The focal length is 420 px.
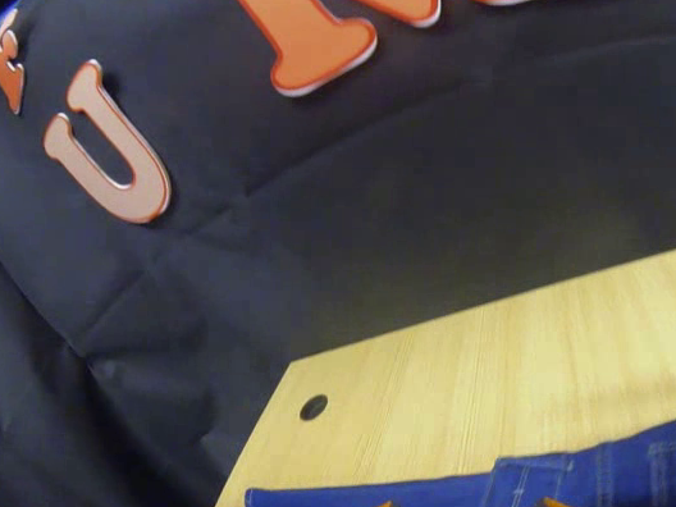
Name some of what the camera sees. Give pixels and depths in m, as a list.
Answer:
- bench (659,334): 0.318 m
- jeans (659,501): 0.163 m

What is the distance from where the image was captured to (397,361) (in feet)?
1.792

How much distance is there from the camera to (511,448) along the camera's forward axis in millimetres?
316

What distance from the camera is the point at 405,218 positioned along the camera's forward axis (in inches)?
18.52

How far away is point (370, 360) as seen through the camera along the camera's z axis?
584mm

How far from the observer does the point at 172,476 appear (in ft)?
2.549

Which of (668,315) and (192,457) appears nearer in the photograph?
(668,315)

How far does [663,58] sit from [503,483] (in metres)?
0.468

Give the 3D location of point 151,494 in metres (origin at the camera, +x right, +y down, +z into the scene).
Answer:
(-0.500, 0.589, 0.761)

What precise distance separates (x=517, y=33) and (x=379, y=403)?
500 mm

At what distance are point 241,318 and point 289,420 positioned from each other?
206 millimetres

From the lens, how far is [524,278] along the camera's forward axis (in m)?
0.476

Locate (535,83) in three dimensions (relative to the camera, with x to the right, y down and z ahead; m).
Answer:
(0.168, -0.192, 0.331)

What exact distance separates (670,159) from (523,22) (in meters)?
0.219

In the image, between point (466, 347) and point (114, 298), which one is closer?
point (466, 347)

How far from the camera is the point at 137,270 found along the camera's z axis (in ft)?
2.196

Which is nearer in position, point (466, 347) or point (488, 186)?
point (488, 186)

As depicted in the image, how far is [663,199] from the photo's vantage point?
1.137 feet
